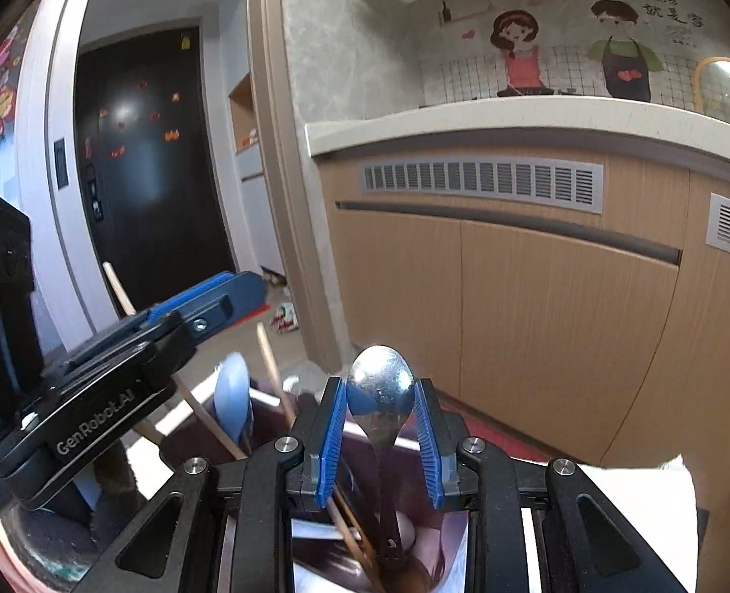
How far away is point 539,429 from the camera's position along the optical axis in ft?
2.00

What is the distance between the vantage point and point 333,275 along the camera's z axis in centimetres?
104.9

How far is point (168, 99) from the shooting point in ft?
4.97

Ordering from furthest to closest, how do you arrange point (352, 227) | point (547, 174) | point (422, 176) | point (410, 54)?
point (410, 54) > point (352, 227) > point (422, 176) > point (547, 174)

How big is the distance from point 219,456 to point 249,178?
6.342 ft

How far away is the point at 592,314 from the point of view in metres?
0.43

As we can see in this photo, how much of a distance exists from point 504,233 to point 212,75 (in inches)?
88.61

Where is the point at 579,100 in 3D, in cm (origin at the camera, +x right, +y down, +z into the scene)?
(30.7, -29.2, 29.5)

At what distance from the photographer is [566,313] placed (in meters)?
0.47

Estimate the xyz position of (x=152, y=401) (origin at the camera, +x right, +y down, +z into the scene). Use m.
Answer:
(-0.060, 0.029, 0.067)

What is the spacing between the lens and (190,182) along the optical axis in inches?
72.18

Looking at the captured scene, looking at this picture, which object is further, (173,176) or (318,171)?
(173,176)

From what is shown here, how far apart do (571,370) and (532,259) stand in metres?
0.24

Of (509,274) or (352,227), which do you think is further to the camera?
(352,227)

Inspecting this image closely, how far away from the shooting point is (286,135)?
80.0cm

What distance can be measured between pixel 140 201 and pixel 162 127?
0.55 metres

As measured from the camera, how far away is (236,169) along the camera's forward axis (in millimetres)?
1899

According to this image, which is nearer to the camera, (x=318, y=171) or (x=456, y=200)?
(x=456, y=200)

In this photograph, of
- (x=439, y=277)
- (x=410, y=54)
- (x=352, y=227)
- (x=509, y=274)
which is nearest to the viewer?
(x=509, y=274)

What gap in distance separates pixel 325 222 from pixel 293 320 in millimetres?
700

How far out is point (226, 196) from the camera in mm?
1953

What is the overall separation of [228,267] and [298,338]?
113.8cm

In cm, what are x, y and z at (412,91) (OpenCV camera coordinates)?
(18.8, -85.1, 105.4)
